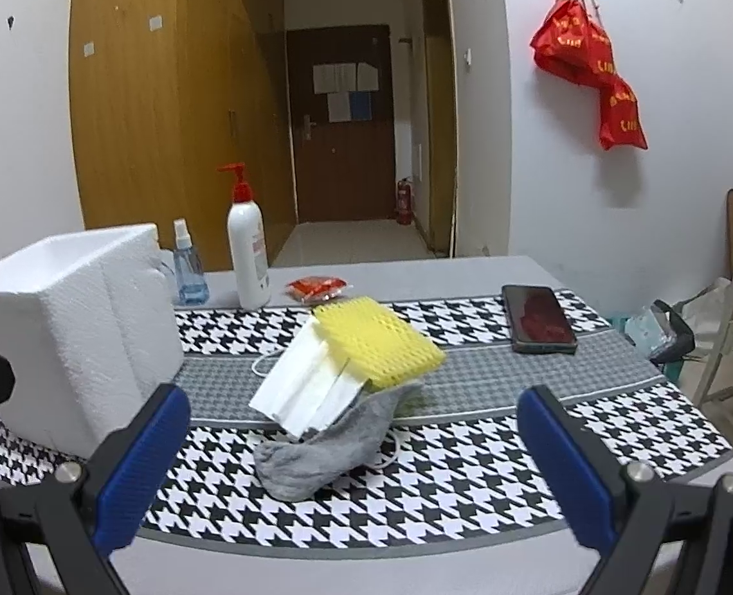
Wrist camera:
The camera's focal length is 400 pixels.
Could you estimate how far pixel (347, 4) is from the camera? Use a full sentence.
As far as I can tell, pixel (347, 4) is 316 cm from the camera.
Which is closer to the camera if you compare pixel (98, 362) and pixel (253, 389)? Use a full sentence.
Looking at pixel (98, 362) and pixel (253, 389), what sits nearer the lens is pixel (98, 362).
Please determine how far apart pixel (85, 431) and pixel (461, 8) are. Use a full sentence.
A string stretched from pixel (85, 431) to pixel (461, 8) would measure 218 cm.
